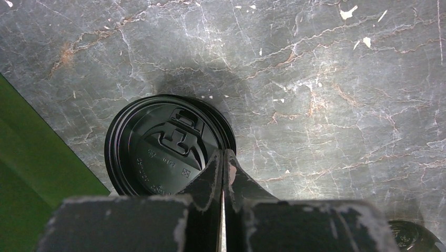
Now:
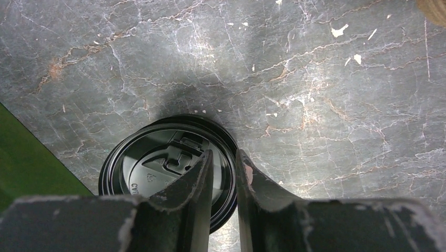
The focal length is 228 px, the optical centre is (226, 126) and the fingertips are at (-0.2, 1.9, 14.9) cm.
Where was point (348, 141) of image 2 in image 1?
[357, 128]
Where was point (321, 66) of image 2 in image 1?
[329, 50]
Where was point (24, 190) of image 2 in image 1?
[36, 174]
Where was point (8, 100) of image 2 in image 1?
[21, 86]
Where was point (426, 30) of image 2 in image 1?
[439, 11]
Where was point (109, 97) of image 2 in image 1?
[118, 83]
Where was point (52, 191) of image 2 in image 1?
[62, 176]
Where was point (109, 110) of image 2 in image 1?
[118, 96]
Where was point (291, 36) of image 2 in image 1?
[298, 19]
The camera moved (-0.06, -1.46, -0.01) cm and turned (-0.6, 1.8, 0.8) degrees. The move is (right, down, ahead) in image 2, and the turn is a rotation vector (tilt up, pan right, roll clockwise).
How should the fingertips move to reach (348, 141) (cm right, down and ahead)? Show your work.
Match in image 1: (357, 128)
Lens distortion: small
Without the rotation = (357, 128) rotated by (0.6, -1.8, -0.8) degrees = (348, 124)
Disparity in y = 124 − 141 = -17 px
Pixels from centre = 124 − 126 = -2 px
Depth = (focal length × move down − pixels from centre × move ahead) ÷ disparity = (228 × (-1.46) − (-2) × (-0.01)) ÷ (-17) = (-332.88 − 0.02) ÷ (-17) = -332.9 ÷ (-17) = 19.6 cm
Right of the camera = (x − centre x) × depth ÷ focal length = (348 − 226) × 19.6 ÷ 228 = 10.5 cm
Down from the camera = (y − centre y) × depth ÷ focal length = (141 − 126) × 19.6 ÷ 228 = 1.3 cm
From the fingertips = (right, down, depth) − fingertips = (10.5, 1.3, 19.6) − (-0.2, 1.9, 14.9) = (10.7, -0.6, 4.7) cm
Between the fingers? no
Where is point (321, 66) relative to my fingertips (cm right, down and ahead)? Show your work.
Match in image 1: (329, 50)
Lens distortion: small
Without the rotation = (329, 50) rotated by (0.6, -1.8, -0.8) degrees = (320, 47)
Disparity in y = 47 − 66 = -19 px
Pixels from centre = 47 − 126 = -79 px
Depth = (focal length × move down − pixels from centre × move ahead) ÷ disparity = (228 × (-1.46) − (-79) × (-0.01)) ÷ (-19) = (-332.88 − 0.79) ÷ (-19) = -333.67 ÷ (-19) = 17.6 cm
Right of the camera = (x − centre x) × depth ÷ focal length = (321 − 226) × 17.6 ÷ 228 = 7.3 cm
Down from the camera = (y − centre y) × depth ÷ focal length = (66 − 126) × 17.6 ÷ 228 = -4.6 cm
From the fingertips = (right, down, depth) − fingertips = (7.3, -4.6, 17.6) − (-0.2, 1.9, 14.9) = (7.5, -6.5, 2.7) cm
Between the fingers? no
